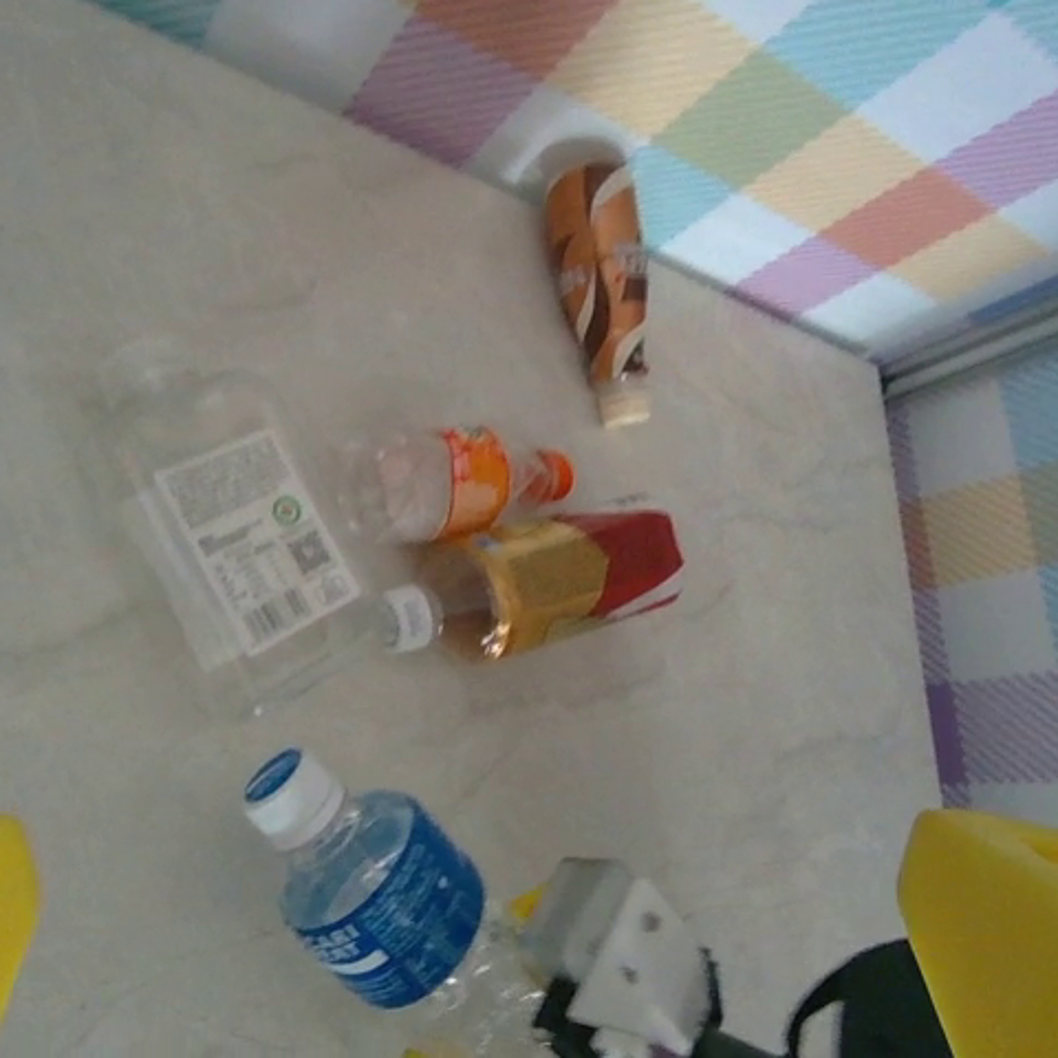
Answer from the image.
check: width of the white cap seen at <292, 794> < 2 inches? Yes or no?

Yes.

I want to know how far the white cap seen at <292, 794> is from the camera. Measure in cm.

30.2 centimeters.

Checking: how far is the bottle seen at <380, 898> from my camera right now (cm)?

29.1 centimeters.

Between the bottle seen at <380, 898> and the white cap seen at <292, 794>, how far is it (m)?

0.046 meters.

